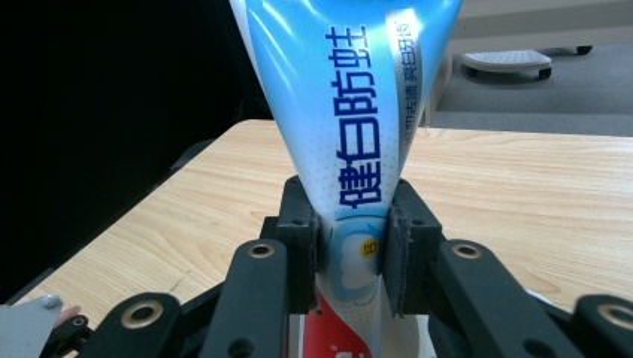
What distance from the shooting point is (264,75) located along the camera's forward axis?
0.250ft

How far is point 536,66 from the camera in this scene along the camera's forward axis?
1608 mm

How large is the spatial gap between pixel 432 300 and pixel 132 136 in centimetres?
144.3

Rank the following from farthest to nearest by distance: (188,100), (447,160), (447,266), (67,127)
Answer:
(188,100) → (67,127) → (447,160) → (447,266)

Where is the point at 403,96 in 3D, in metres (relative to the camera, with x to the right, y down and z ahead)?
(0.021, -0.019, 0.076)

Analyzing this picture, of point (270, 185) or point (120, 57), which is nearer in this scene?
point (270, 185)

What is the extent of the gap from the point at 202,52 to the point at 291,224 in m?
1.60

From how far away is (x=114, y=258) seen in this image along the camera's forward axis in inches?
12.60

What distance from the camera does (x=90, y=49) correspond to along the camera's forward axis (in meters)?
1.08

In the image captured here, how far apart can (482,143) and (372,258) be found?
300 millimetres

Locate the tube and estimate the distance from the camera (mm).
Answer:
(351, 112), 74 mm

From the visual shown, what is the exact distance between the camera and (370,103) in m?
0.07

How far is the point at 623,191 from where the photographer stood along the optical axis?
250 mm

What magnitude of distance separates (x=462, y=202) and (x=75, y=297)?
13.90 inches

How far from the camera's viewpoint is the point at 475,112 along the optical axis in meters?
1.53

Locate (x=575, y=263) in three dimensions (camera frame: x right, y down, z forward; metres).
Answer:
(0.172, 0.056, 0.213)

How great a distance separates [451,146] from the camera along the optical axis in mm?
344

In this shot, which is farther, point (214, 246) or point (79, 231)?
point (79, 231)
